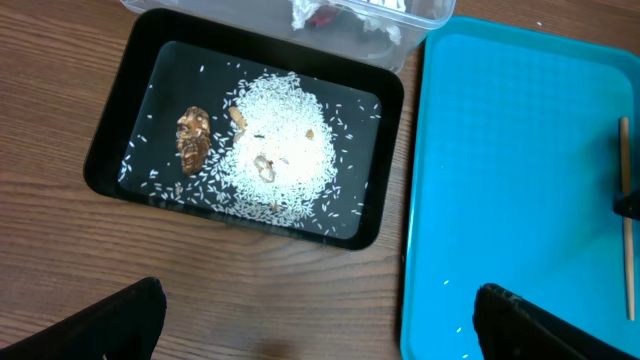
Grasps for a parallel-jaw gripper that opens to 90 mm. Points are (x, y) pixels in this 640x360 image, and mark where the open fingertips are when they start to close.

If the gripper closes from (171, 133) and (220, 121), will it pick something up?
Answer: Yes

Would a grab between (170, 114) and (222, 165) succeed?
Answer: Yes

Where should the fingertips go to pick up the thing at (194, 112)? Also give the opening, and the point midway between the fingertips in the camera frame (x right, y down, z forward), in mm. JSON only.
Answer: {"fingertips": [[172, 143], [221, 142]], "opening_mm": 48, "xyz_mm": [-125, -39, 327]}

